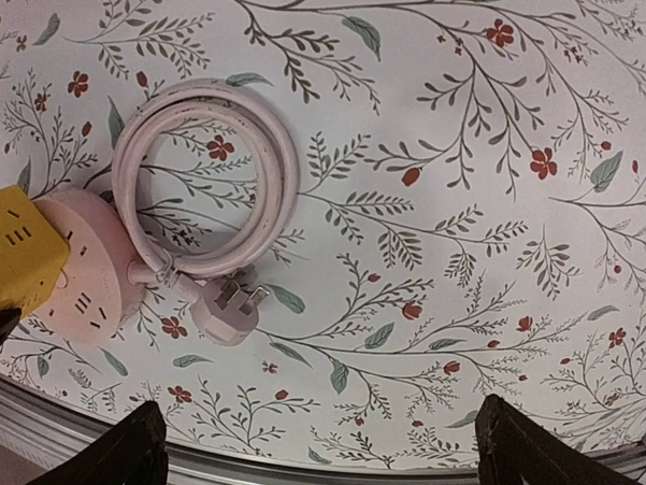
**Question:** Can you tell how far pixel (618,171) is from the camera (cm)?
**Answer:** 17.6 cm

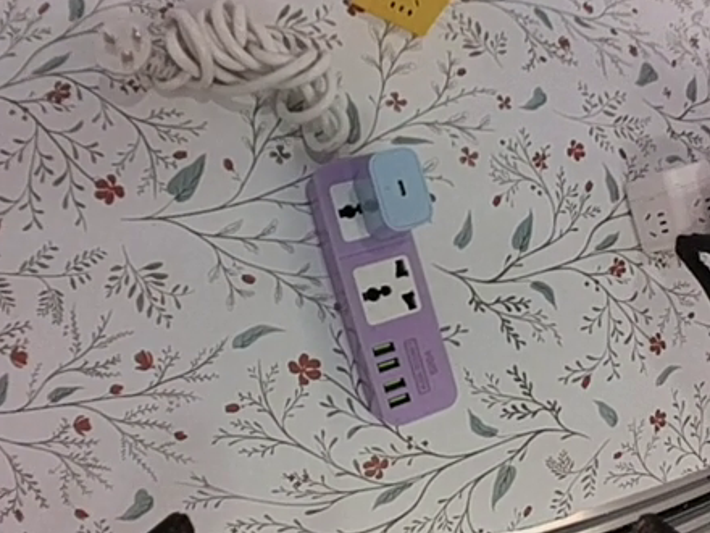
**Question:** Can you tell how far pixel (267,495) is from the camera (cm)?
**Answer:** 31.8 cm

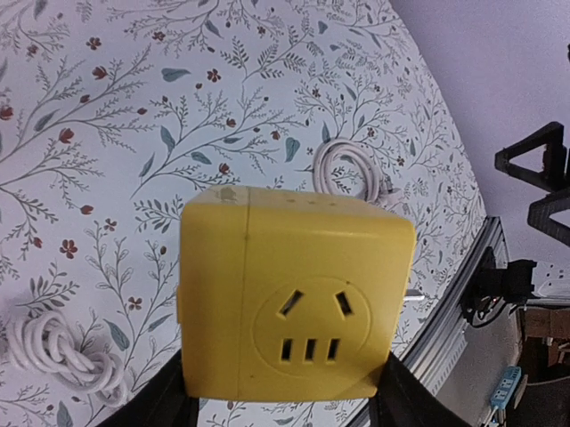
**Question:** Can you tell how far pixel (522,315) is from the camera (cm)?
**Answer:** 74.3 cm

